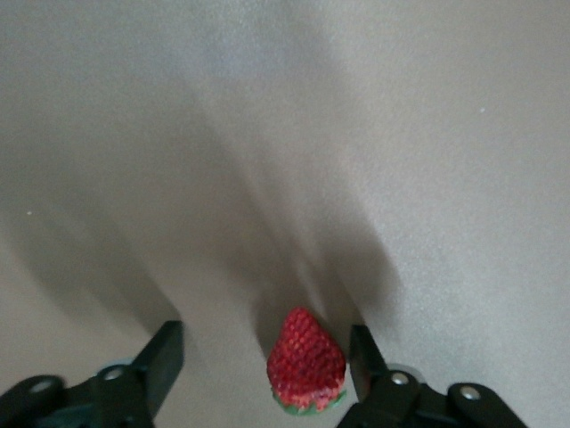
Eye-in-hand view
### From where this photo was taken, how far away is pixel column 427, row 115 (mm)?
126 mm

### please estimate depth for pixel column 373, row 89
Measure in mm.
125 mm

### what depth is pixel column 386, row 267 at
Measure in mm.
140 mm

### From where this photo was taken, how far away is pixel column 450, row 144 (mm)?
128 mm

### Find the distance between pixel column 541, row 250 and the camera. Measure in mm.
135 mm

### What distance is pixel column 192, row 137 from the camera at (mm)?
131 mm

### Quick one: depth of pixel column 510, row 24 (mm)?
118 mm

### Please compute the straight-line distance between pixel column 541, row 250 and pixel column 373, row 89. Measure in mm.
92 mm

